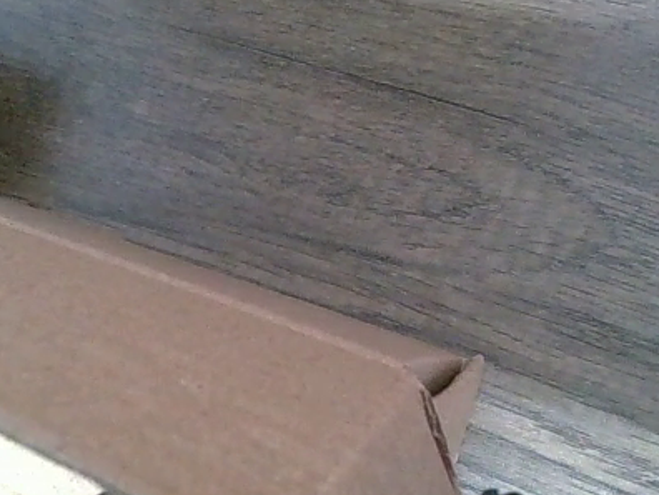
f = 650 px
I'm trying to tell which is farther from the camera, point (569, 49) or point (122, 135). Return JSON. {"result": "point (122, 135)"}
Point (540, 304) or point (104, 40), farther from camera? Return JSON. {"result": "point (104, 40)"}
Compare the depth of point (208, 159) and point (528, 220). Which is farther? Return JSON. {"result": "point (208, 159)"}
quick q: point (152, 234) under 300 millimeters from the cam? Return JSON. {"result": true}
